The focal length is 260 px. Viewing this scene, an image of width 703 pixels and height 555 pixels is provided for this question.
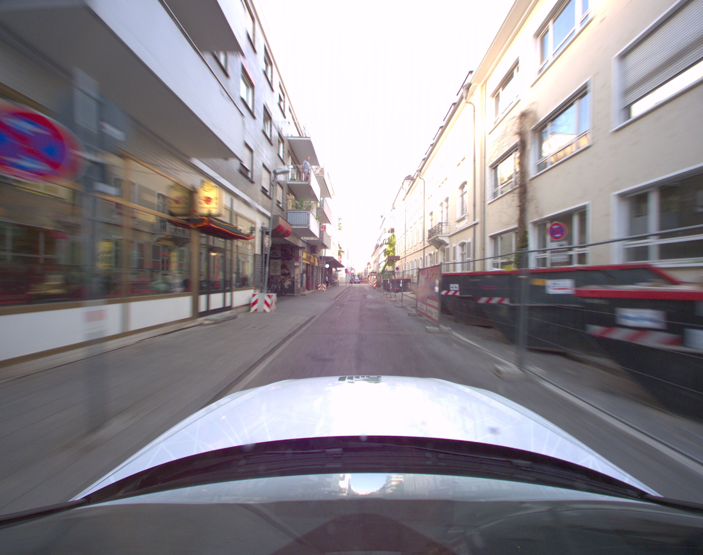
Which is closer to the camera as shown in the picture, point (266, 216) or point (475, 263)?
point (266, 216)

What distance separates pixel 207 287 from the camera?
25.5 ft

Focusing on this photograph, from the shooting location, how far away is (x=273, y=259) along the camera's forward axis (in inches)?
810

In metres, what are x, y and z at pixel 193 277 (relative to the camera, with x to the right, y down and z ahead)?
(-4.47, 0.04, 7.22)

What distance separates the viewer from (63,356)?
407cm

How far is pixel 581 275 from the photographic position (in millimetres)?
5490

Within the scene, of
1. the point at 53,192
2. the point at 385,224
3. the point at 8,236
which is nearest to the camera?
the point at 8,236

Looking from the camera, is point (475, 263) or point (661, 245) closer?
point (661, 245)

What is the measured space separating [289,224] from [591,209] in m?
13.2

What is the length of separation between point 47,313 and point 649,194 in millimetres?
14219

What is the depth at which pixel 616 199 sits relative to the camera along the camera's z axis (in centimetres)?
749

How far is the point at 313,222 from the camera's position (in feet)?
56.7

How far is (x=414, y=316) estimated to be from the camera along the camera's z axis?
10476 millimetres

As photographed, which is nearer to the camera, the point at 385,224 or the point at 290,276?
the point at 290,276

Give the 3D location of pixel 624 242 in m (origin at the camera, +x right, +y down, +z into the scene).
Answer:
(7.52, -0.91, 7.38)

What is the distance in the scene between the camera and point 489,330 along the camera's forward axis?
26.6 feet

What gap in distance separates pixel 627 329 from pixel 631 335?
0.07 metres

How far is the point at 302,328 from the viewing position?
825 cm

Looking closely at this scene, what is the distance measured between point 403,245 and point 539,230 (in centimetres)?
3151

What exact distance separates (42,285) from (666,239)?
495 inches

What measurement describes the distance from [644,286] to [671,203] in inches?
267

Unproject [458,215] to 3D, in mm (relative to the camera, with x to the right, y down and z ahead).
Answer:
(7375, -4330, 19013)

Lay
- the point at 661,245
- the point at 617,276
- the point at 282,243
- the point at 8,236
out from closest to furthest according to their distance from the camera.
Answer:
the point at 8,236 < the point at 617,276 < the point at 661,245 < the point at 282,243
